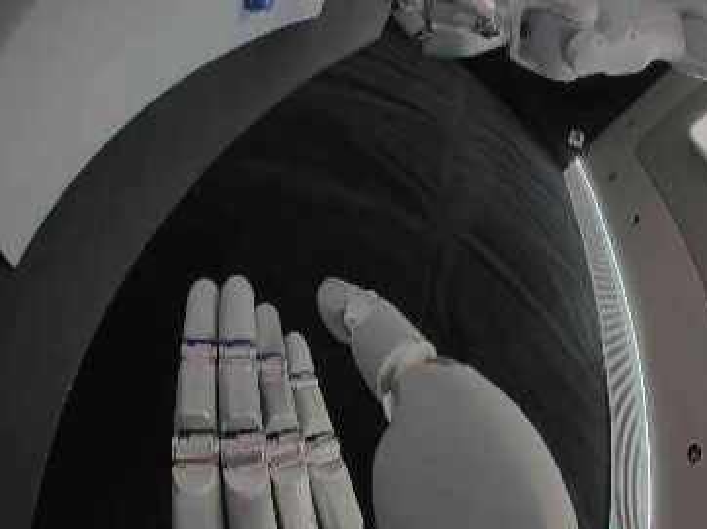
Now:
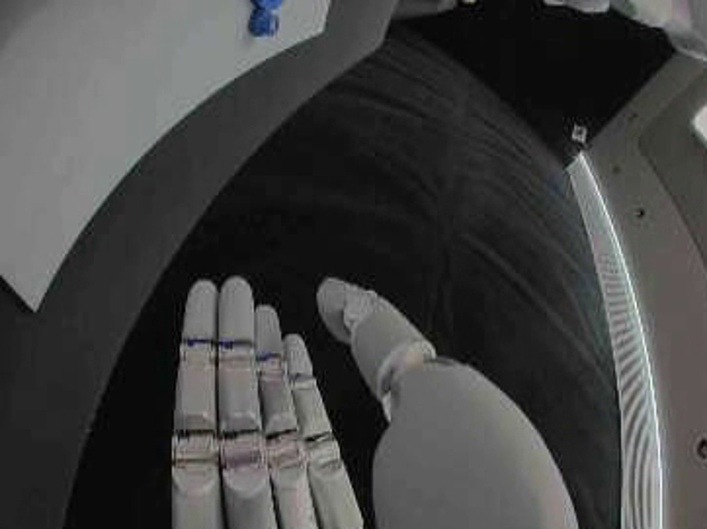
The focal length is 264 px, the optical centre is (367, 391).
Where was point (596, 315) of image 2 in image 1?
[589, 318]
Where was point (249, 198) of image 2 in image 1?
[243, 186]
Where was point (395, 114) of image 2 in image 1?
[393, 110]
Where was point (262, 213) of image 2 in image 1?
[256, 202]
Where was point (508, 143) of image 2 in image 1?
[506, 145]
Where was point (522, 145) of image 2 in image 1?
[520, 148]
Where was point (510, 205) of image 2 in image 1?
[506, 206]
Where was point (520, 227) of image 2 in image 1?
[516, 228]
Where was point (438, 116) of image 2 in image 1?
[436, 114]
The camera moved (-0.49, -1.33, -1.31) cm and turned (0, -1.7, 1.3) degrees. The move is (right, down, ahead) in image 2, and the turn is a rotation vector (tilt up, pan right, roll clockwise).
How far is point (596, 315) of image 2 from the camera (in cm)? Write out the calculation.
Match in image 1: (589, 318)
Lens distortion: too large to triangulate
Depth ≈ 131.7 cm
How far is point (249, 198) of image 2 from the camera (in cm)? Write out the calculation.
Match in image 1: (243, 186)
Lens distortion: too large to triangulate
Depth ≈ 69.9 cm
